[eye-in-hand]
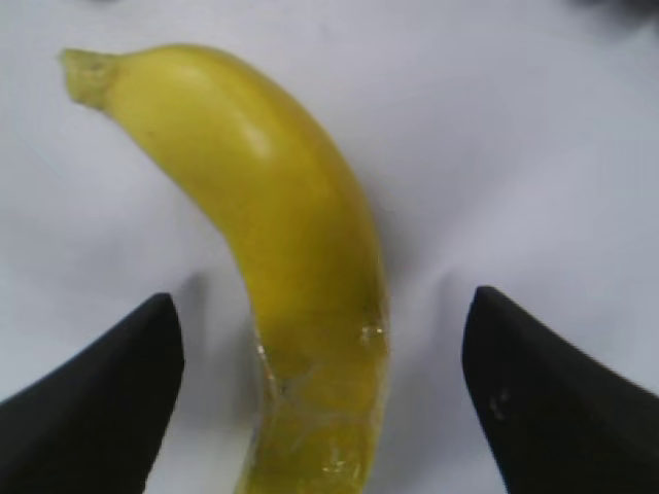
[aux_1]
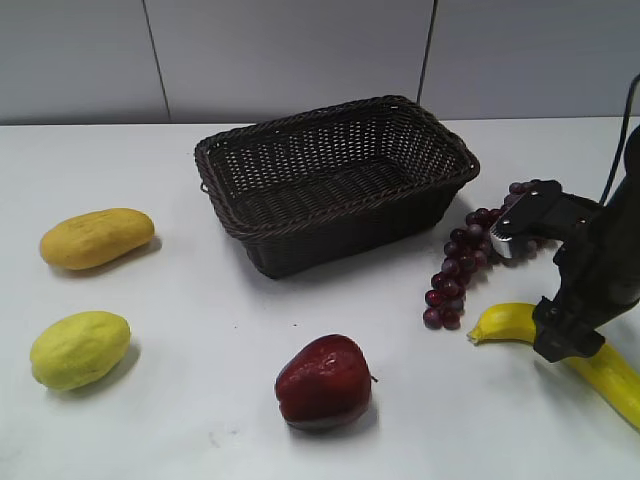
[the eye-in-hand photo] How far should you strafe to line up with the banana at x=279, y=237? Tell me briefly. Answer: Maybe 0.4 inches to the left.
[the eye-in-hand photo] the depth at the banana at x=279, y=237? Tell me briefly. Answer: About 4.2 inches from the camera.
